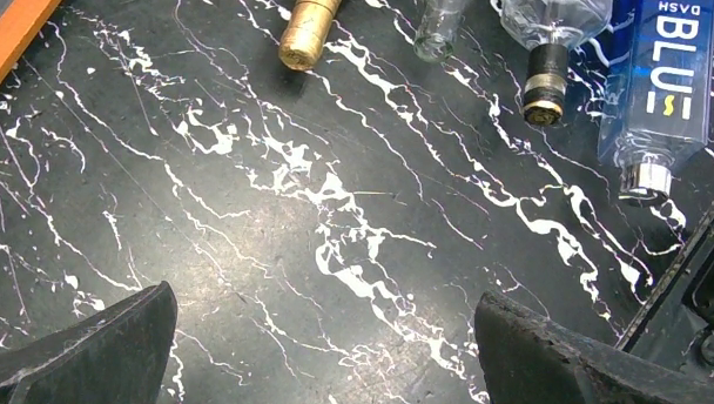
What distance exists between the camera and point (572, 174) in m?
0.439

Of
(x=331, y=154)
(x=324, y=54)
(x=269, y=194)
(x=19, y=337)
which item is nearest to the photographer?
(x=19, y=337)

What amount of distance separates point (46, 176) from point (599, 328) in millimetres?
414

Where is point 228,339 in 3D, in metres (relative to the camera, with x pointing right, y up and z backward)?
(-0.082, -0.088, -0.315)

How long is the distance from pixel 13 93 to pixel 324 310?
0.822ft

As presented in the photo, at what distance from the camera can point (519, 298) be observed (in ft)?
1.269

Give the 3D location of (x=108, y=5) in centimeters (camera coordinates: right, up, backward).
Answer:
(-17.9, 14.1, -36.3)

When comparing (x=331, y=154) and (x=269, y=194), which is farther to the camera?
(x=331, y=154)

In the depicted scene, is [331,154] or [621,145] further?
[621,145]

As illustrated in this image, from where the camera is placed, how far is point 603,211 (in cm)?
43.6

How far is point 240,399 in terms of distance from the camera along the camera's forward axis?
0.306 meters

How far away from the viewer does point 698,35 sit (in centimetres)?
41.3

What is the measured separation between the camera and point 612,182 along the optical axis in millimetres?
449

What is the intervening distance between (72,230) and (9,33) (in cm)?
13.0

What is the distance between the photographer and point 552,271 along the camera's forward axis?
0.403 metres

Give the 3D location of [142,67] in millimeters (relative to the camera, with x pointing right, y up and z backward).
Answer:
(-152, 95, -356)

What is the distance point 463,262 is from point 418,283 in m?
0.041

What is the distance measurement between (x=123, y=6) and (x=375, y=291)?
0.274m

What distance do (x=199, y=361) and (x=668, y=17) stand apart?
17.22 inches

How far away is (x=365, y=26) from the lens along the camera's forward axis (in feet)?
1.390

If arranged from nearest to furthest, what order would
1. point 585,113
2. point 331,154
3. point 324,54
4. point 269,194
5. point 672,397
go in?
point 672,397, point 269,194, point 331,154, point 324,54, point 585,113

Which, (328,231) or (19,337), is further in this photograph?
(328,231)

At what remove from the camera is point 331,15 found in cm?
36.7
